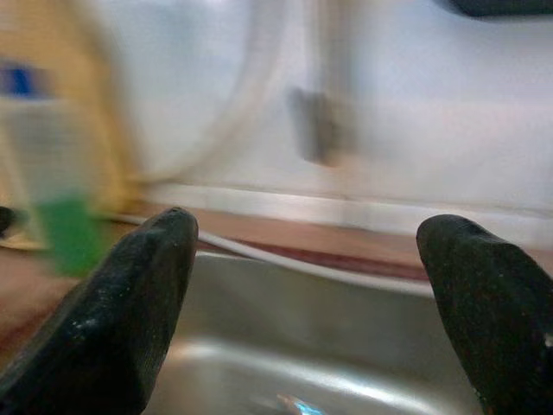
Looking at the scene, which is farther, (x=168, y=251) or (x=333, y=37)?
(x=333, y=37)

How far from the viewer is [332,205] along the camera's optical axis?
1.343ft

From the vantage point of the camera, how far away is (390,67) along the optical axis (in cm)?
33.5

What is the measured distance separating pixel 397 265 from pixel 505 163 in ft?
0.468

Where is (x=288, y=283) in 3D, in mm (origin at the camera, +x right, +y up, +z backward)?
(12, -84, -362)

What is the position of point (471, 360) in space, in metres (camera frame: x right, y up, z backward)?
(0.043, -0.035, -0.075)

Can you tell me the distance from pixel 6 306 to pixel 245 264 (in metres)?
0.221

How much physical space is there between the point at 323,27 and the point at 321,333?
315 millimetres

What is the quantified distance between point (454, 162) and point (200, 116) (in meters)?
0.292

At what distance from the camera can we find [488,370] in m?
0.070

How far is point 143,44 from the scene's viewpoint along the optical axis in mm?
421

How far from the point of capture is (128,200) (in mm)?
471

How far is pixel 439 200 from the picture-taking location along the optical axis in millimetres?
364

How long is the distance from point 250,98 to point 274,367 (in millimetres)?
311

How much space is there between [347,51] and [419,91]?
80 mm

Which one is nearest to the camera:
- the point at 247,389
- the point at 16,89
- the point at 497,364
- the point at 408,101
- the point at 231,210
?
the point at 497,364

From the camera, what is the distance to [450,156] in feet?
1.135

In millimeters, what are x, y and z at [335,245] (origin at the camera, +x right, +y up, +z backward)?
(64, -47, -376)

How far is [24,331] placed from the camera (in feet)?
0.930

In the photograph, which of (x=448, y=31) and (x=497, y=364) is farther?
(x=448, y=31)

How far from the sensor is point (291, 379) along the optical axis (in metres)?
0.390

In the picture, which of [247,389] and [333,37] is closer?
[333,37]

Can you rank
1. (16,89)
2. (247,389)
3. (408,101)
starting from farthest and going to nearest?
(247,389) → (408,101) → (16,89)
